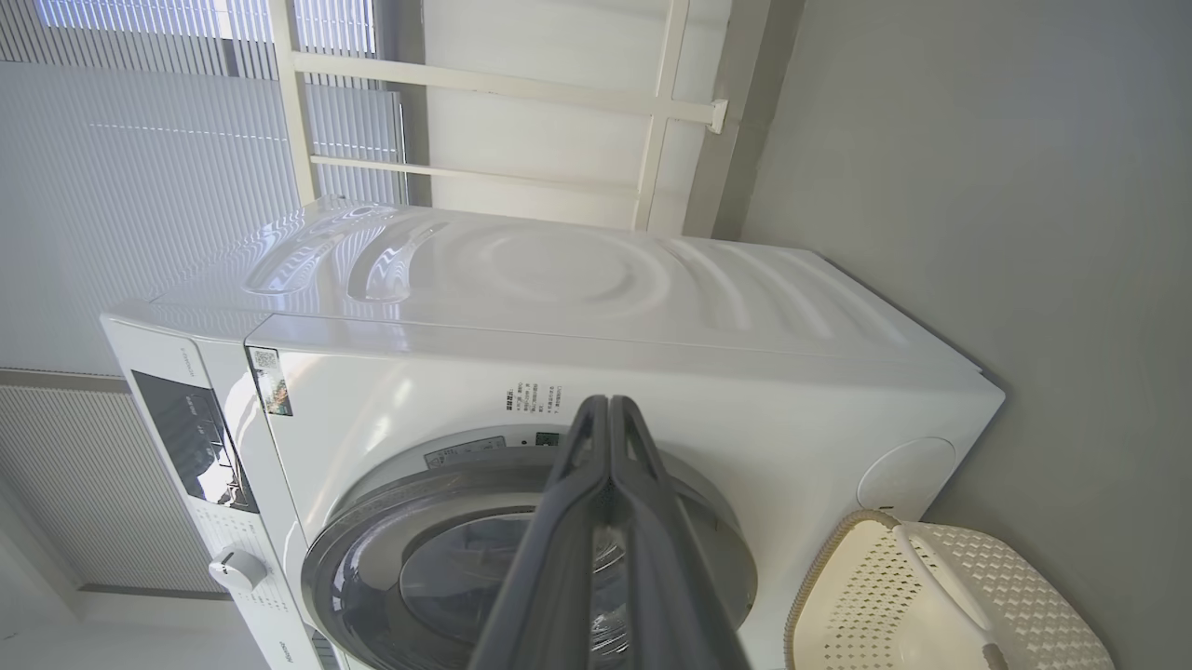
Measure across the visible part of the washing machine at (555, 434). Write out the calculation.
Actual size ~ 74.8 cm
Endpoints: (153, 434), (979, 434)
Apparent size = 979 - 153 = 826 px
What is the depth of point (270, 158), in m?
1.02
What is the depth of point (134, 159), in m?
0.99
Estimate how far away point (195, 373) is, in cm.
34.8
